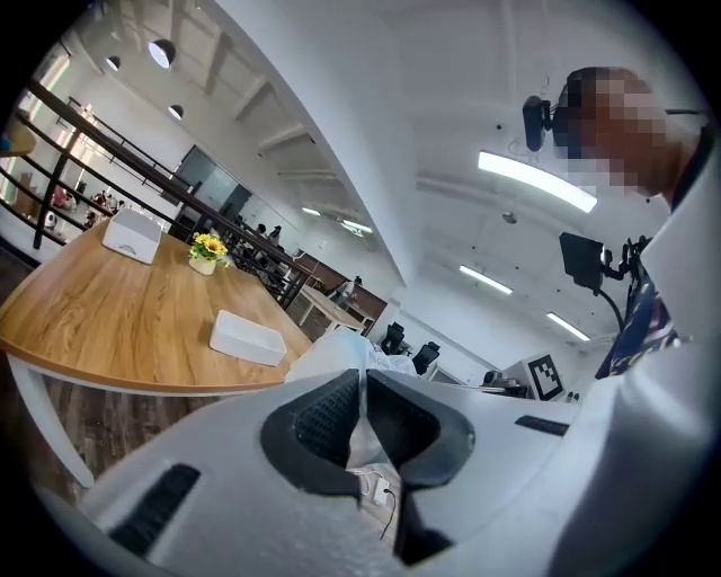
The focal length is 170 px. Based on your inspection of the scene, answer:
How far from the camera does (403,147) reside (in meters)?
2.11

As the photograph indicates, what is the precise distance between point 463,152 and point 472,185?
579 millimetres

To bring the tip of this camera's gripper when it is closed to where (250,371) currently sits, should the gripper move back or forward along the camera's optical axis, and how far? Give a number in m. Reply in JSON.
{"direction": "forward", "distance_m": 0.275}

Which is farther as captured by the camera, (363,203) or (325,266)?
(325,266)

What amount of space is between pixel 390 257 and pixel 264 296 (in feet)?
9.54

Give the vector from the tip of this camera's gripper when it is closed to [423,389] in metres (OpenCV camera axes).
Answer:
(0.023, -0.002, -0.036)

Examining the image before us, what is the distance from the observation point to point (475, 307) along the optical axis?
160.53 inches

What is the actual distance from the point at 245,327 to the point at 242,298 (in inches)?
13.32

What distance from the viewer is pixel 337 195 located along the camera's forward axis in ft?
17.20

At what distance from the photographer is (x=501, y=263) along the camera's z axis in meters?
3.11

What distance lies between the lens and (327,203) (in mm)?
6172

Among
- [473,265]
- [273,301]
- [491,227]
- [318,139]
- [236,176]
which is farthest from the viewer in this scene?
[236,176]

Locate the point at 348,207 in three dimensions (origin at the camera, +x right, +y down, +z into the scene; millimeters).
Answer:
(-382, -2715, 5567)

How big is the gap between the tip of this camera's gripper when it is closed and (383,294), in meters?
5.20

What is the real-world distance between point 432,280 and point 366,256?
234.3 centimetres

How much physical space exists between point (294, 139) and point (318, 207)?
288.4 cm

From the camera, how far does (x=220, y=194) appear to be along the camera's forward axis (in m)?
4.76

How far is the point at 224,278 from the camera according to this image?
76.8cm

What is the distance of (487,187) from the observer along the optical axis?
2072mm

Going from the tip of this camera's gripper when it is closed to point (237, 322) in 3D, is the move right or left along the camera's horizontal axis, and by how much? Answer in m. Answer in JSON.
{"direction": "left", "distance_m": 0.396}

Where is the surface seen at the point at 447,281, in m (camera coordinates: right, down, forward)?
(2.579, -0.146, 4.645)

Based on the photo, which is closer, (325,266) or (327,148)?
(327,148)

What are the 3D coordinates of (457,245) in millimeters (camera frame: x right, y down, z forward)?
(2341, -981, 3665)

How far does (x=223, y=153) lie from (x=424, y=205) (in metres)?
6.40

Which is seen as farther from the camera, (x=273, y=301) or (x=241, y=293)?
(x=273, y=301)

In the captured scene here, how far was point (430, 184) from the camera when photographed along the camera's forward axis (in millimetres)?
2671

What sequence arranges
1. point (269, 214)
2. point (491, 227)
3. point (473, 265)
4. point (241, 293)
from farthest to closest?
1. point (269, 214)
2. point (473, 265)
3. point (491, 227)
4. point (241, 293)
